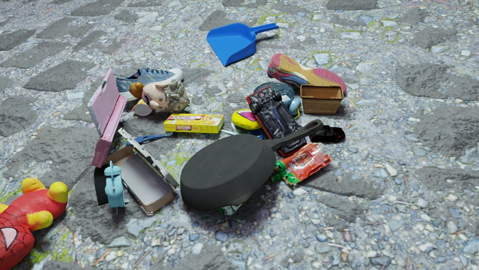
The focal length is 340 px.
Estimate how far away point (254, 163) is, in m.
0.743
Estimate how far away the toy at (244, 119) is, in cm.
92.9
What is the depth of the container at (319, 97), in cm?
95.8
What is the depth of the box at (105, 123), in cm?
88.0
